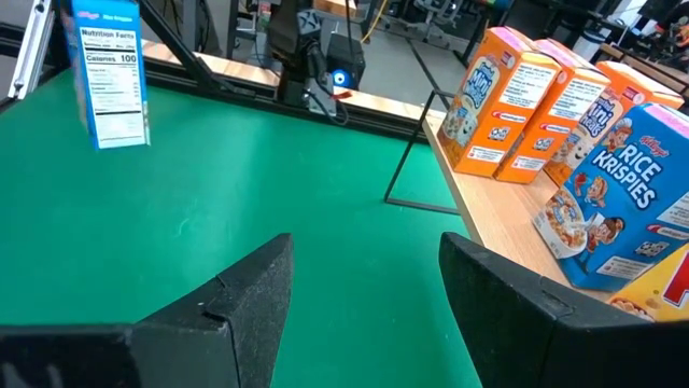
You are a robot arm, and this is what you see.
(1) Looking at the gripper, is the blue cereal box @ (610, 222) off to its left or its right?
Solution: right
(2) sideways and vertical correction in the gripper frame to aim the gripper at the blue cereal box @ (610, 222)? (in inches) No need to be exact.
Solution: right by 7 in, then down by 2 in
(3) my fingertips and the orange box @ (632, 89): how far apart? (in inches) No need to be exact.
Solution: 14 in
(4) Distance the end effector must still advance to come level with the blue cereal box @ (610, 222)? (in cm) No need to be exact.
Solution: 13 cm
